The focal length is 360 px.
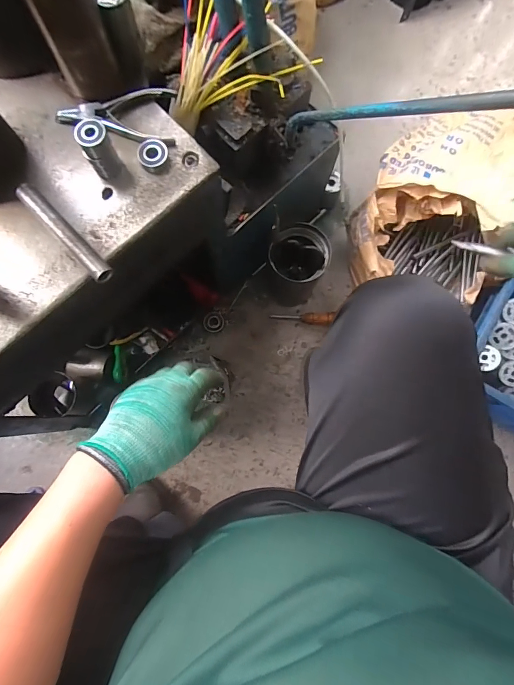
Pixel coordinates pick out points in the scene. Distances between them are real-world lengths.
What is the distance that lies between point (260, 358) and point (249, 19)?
57.3cm

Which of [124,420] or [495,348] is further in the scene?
[495,348]

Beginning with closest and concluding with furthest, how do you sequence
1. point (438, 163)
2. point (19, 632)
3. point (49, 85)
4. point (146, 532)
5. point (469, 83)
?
point (19, 632), point (49, 85), point (146, 532), point (438, 163), point (469, 83)

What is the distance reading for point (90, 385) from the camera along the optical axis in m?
0.780

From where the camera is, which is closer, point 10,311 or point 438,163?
point 10,311

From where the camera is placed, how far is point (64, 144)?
1.382ft

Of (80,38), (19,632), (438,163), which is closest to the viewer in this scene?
(19,632)

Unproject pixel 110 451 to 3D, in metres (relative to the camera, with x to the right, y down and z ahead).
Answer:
(-0.132, 0.099, 0.322)

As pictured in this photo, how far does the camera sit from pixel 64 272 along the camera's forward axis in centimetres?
39.5

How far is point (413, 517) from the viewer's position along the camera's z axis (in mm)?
346

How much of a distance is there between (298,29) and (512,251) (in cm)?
74.8

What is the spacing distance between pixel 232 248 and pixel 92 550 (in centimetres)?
60.4

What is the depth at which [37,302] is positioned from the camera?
0.390 metres

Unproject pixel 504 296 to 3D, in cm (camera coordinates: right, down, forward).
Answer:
(47.7, -8.8, 72.7)

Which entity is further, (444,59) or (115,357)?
(444,59)

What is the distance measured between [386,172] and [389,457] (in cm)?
59.9

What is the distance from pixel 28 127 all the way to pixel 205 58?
24.0 cm

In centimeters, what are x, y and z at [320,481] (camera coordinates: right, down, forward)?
(7.0, 15.6, 41.1)

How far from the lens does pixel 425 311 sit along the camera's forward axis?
13.16 inches

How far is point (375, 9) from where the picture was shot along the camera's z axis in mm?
1005

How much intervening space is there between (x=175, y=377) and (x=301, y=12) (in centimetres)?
88.9

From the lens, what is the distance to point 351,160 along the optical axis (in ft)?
3.027

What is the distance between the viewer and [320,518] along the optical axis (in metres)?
0.338
